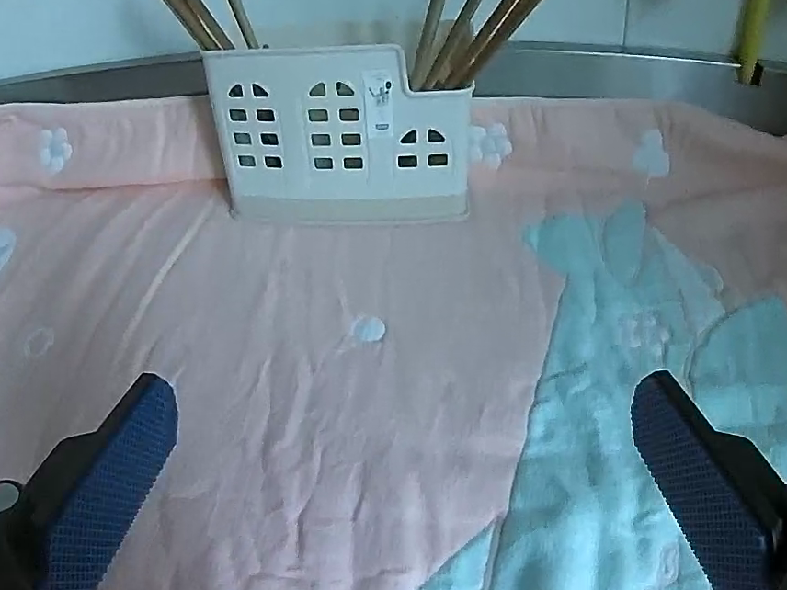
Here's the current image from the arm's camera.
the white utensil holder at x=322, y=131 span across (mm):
187
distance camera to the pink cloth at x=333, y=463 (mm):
261
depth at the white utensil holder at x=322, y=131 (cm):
39.7
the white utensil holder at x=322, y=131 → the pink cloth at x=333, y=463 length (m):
0.229
